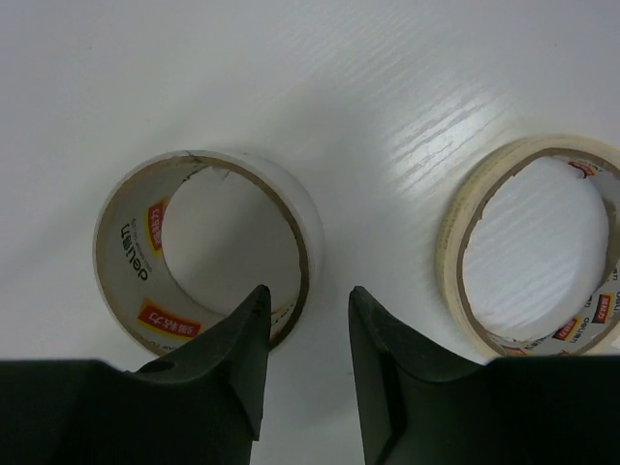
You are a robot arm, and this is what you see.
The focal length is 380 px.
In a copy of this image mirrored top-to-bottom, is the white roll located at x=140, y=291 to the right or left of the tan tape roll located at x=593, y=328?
left
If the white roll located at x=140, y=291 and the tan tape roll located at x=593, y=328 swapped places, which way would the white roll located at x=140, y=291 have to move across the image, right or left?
right
